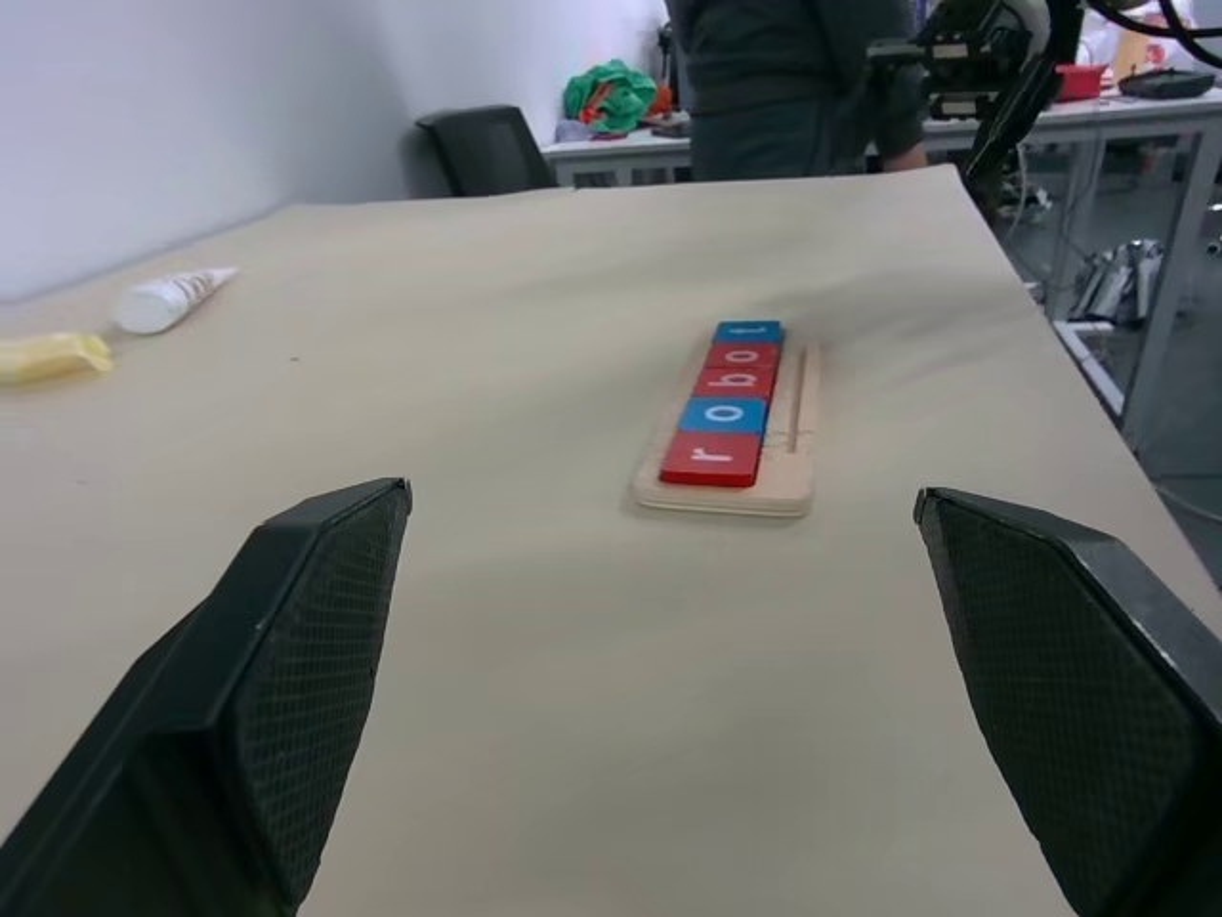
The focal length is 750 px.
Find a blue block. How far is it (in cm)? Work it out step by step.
Location: (707, 415)
Endpoints: (685, 413), (767, 417)
Apparent size = √((767 - 685)² + (417 - 413)²) = 82 px
Actual size ≈ 2.8 cm
Depth = focal length · actual size / apparent size = 750 · 2.8 / 82 = 25.6 cm
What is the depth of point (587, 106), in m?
1.586
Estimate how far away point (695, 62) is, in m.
0.973
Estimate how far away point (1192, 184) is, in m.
1.270
